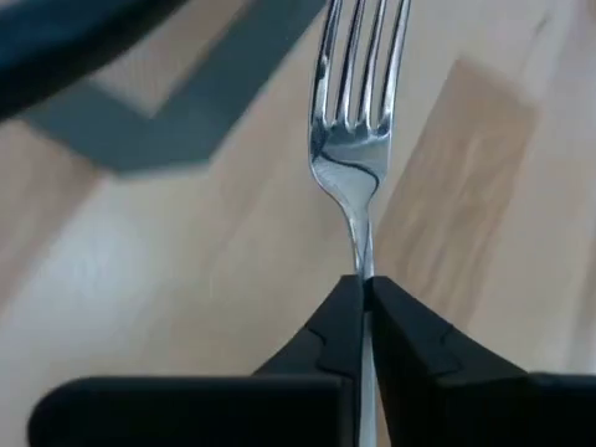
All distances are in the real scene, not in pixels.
dist point x=549, y=388 to point x=26, y=395	13.7 cm
further back: point x=26, y=395 or point x=549, y=388	point x=26, y=395
point x=473, y=324 depth from viewpoint	15.8 cm
closest to lens, point x=406, y=268 or point x=246, y=384	point x=246, y=384
point x=63, y=168 observed depth	14.2 cm
point x=181, y=359 camera depth	13.2 cm
point x=473, y=324–point x=246, y=384 distance	14.7 cm
